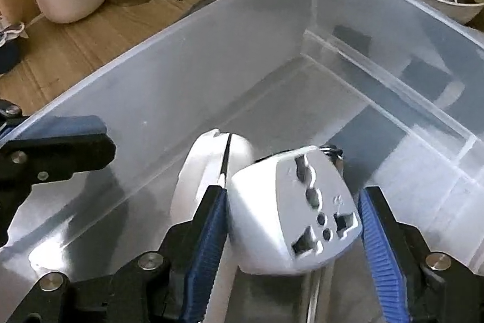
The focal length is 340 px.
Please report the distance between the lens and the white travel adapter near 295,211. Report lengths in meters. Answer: 0.098 m
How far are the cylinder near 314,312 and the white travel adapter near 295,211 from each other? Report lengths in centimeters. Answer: 6.9 cm
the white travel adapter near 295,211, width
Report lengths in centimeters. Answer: 4.2 cm
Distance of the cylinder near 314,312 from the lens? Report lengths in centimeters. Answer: 13.3 cm
